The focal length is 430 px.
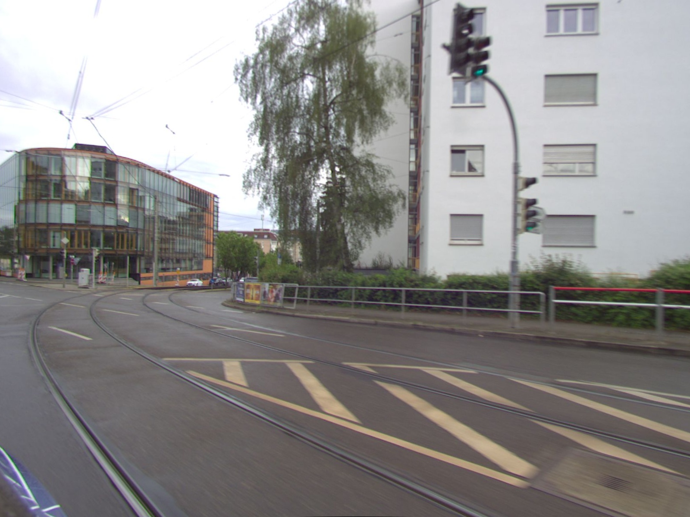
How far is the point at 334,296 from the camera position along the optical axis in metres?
14.6

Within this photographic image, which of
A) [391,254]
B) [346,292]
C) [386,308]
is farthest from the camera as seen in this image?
[391,254]

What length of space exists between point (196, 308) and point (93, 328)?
6727mm

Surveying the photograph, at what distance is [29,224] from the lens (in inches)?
2308

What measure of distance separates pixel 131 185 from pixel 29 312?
5531cm

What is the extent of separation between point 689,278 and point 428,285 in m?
6.10

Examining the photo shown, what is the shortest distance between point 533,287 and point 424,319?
349cm

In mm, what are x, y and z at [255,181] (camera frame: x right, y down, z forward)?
(-4538, -3822, 22144)

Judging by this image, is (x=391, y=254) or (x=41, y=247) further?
(x=41, y=247)

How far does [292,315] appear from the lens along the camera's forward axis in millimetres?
14479

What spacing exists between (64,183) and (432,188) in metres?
58.3

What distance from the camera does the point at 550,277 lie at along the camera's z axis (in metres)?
12.1

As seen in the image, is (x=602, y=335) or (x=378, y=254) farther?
(x=378, y=254)

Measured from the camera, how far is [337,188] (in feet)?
69.5

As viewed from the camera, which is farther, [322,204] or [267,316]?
[322,204]

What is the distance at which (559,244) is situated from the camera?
55.2ft

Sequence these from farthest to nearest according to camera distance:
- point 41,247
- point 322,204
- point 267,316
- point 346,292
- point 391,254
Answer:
1. point 41,247
2. point 391,254
3. point 322,204
4. point 346,292
5. point 267,316

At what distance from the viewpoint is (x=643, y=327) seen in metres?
9.55

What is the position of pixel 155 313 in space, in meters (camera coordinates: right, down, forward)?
(-6.16, 1.74, 14.19)

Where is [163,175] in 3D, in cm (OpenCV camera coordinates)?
(-3007, -1334, 7250)

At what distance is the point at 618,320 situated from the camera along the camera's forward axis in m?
10.6

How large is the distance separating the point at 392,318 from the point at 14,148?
1468 cm

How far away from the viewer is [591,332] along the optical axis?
30.4 feet
